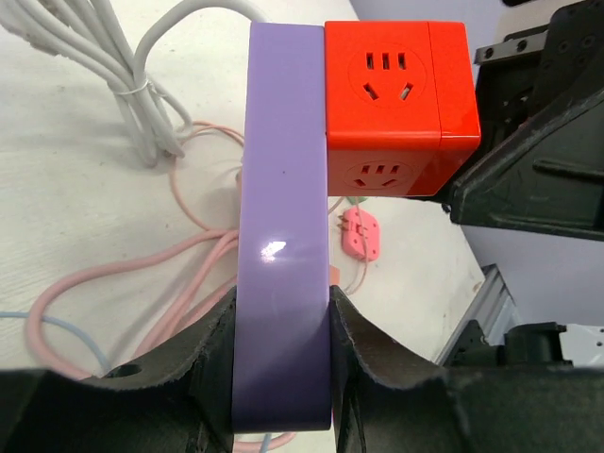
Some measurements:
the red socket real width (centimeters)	6
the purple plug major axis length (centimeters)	15
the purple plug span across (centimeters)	3
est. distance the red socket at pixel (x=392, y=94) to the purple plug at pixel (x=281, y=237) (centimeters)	7
